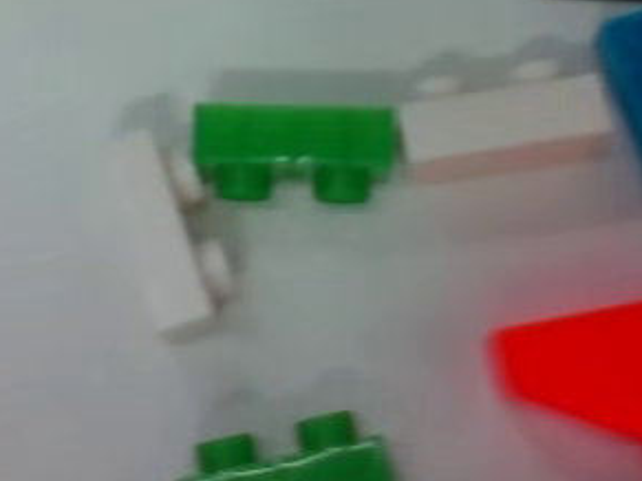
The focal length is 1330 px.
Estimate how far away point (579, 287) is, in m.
0.213
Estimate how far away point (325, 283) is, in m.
0.216
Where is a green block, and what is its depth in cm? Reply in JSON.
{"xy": [250, 146], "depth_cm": 20.9}
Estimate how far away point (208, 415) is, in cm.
21.1
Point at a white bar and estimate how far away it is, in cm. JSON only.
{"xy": [528, 124], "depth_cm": 20.7}
